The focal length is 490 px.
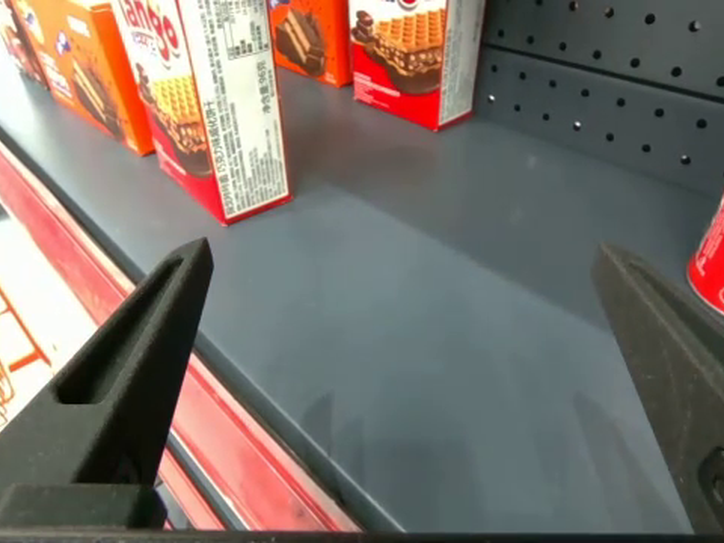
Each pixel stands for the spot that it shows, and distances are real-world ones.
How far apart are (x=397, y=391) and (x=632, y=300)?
137 millimetres

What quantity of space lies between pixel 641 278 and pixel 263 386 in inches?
6.58

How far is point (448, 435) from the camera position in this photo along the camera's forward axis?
0.21 m

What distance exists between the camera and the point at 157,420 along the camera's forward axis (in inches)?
3.59

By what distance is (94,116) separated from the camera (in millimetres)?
420

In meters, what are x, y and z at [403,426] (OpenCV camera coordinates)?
(0.018, 0.066, 0.211)

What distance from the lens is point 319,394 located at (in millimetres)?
223

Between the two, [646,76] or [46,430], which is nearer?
[46,430]

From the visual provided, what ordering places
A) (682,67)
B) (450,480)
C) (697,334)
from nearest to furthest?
(697,334), (450,480), (682,67)

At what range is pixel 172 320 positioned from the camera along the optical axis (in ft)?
0.33

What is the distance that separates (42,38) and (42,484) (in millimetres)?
464

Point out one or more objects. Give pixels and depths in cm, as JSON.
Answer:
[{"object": "grey shelf board", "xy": [463, 302], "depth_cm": 26.5}]

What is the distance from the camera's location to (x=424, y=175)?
0.36 meters

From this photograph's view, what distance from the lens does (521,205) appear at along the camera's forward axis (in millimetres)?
330

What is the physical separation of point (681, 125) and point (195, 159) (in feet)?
1.09

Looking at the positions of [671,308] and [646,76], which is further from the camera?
[646,76]

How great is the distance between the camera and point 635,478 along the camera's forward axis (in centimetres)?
19.3

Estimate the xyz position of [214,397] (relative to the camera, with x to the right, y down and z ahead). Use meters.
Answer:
(-0.067, 0.057, 0.226)
